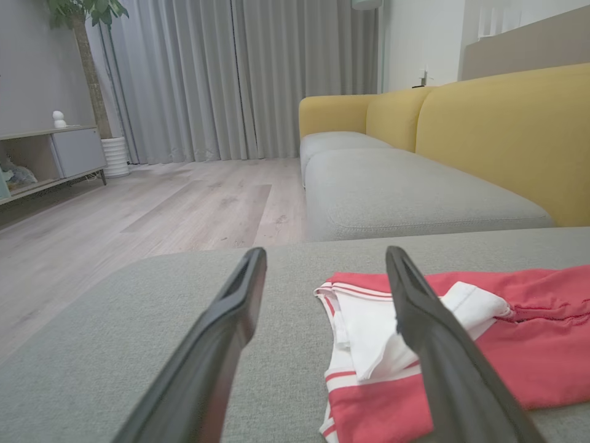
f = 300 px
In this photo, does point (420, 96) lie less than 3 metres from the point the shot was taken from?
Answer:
Yes
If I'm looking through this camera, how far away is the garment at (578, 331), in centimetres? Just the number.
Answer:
21.2
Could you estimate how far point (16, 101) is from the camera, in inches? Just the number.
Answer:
89.1
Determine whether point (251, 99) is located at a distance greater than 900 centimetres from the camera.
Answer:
No
